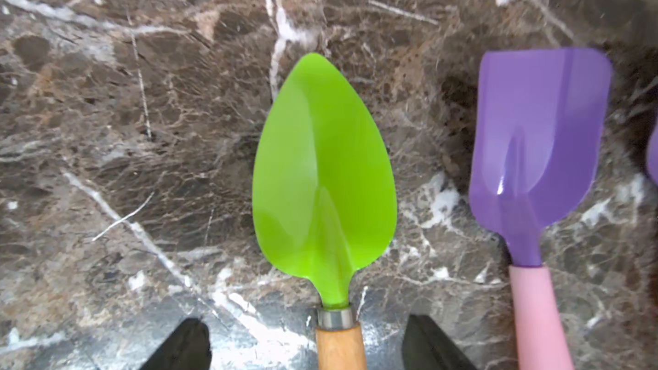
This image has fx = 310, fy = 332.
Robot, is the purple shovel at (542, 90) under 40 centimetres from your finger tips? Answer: yes
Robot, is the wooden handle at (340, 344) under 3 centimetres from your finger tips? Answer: no
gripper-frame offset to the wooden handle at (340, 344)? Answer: right 1.4 centimetres, down 4.6 centimetres, forward 2.7 centimetres
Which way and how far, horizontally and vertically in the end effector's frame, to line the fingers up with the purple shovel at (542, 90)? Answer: right 11.2 centimetres, up 4.8 centimetres
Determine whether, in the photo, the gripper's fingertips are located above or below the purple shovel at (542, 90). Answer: below
